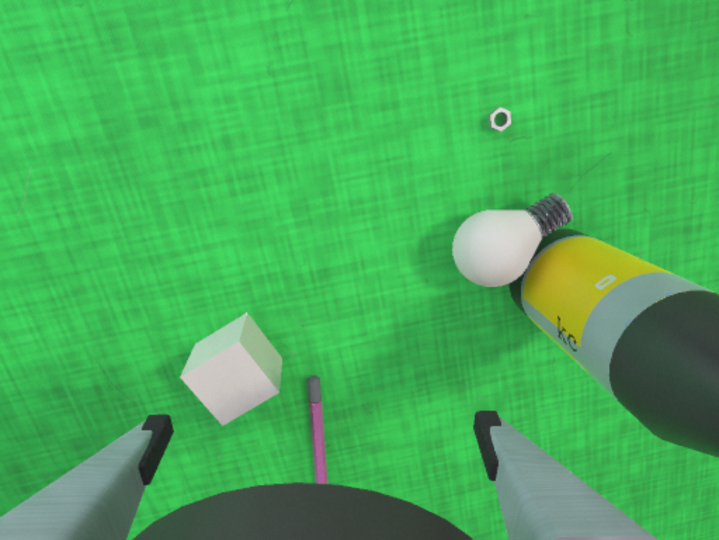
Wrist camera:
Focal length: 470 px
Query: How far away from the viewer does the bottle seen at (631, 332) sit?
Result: 0.165 m
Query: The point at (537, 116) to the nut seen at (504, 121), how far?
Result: 0.017 m
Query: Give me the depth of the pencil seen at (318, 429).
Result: 0.267 m
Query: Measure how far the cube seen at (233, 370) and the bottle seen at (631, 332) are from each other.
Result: 0.165 m
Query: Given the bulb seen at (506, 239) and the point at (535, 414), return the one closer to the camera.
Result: The bulb seen at (506, 239)
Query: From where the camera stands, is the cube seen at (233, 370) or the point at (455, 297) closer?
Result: The cube seen at (233, 370)
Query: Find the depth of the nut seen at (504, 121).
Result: 0.227 m
